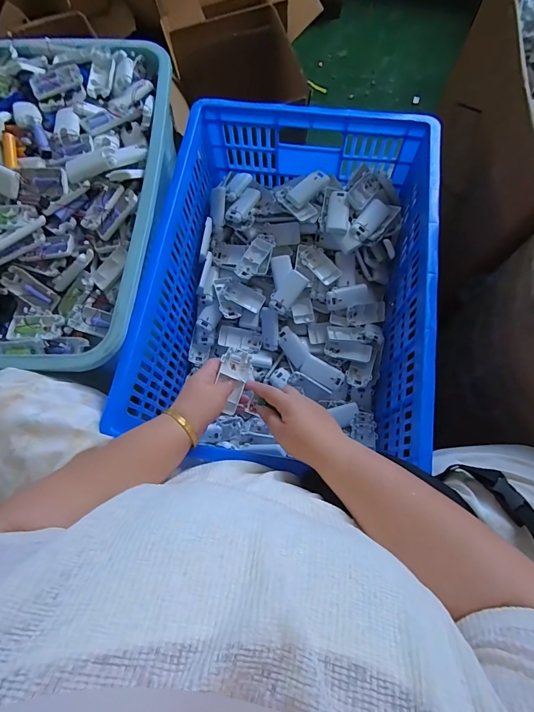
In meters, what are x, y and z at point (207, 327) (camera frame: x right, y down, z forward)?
(-0.128, -0.061, 0.799)

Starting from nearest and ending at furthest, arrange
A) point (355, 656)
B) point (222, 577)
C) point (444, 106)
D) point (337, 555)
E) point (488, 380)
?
point (355, 656) < point (222, 577) < point (337, 555) < point (488, 380) < point (444, 106)

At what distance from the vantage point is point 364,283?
2.578 ft

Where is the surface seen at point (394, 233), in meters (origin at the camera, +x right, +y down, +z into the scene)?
(0.262, -0.252, 0.762)

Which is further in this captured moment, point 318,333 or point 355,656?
point 318,333

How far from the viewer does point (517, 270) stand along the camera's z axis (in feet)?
1.78

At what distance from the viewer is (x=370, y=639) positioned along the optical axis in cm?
23.3

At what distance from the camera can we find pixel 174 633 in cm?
21.6

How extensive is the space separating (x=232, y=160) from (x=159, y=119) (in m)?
0.18

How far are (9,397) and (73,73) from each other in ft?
1.98

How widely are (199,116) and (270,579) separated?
74.4 cm

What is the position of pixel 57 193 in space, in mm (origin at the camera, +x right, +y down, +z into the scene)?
(-349, -271, 616)

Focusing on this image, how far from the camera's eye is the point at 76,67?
68.3 cm

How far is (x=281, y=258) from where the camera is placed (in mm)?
772

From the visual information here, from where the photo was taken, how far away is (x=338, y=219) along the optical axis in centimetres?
73.5

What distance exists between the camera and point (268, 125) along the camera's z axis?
700 millimetres

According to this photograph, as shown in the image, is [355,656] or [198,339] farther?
[198,339]

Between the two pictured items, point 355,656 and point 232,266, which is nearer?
point 355,656

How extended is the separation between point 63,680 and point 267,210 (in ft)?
2.51

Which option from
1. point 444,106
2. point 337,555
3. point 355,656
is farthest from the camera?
point 444,106

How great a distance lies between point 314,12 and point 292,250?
70.4cm

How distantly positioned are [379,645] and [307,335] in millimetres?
605

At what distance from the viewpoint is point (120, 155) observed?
2.097 feet
